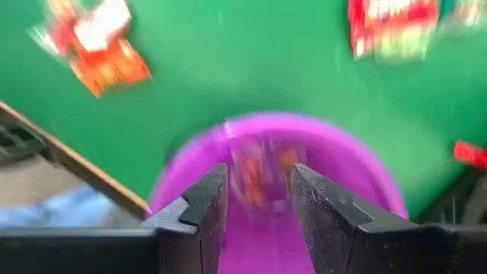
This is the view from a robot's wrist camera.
From the fingertips, the distance to the purple basket located at (x=351, y=160) comes to 0.069 m.
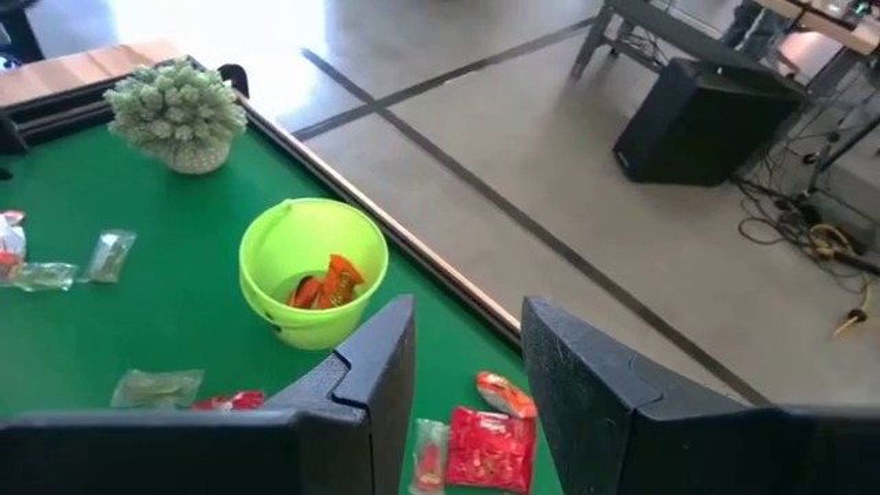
From the fingertips, the distance to the lime green basket located at (x=310, y=228) comes to 0.439 m.
